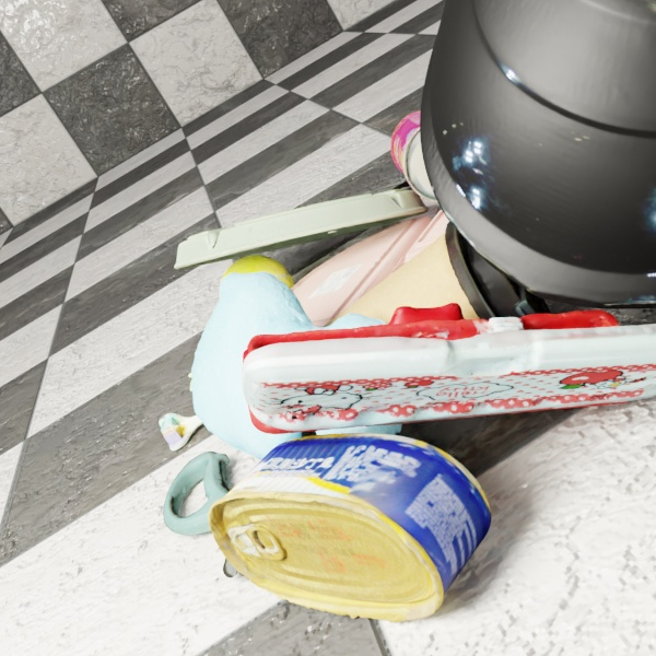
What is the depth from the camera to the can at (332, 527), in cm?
47.0
